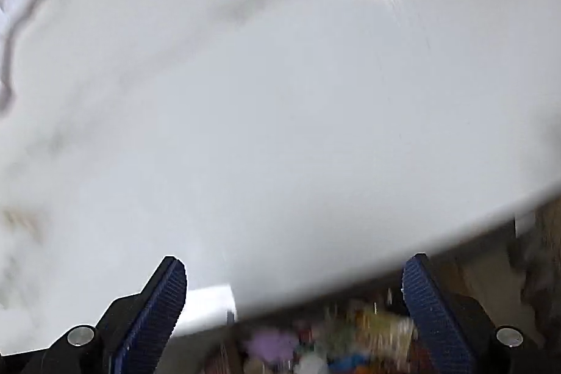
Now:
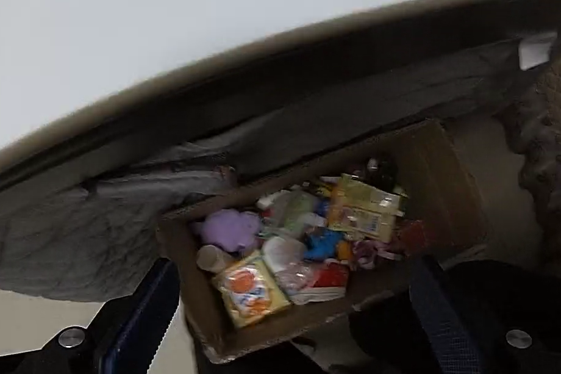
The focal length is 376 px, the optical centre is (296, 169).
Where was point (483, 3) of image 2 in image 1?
[486, 227]
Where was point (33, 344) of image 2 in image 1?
out of view
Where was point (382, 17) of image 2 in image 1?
[437, 247]
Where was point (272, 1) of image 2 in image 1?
[389, 242]
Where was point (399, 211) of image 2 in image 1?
[416, 332]
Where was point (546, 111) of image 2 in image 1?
[543, 235]
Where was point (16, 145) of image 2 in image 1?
[254, 308]
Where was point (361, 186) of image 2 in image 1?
[382, 316]
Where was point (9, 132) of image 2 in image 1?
[249, 301]
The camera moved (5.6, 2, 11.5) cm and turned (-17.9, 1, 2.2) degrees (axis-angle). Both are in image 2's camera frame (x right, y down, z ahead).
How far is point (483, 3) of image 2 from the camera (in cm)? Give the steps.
Same point in image 1: (486, 227)
Lens distortion: too large to triangulate
Depth by eye ≈ 10.8 cm
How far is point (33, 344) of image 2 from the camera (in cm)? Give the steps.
Same point in image 1: out of view, so can't triangulate
Depth by eye ≈ 69.4 cm
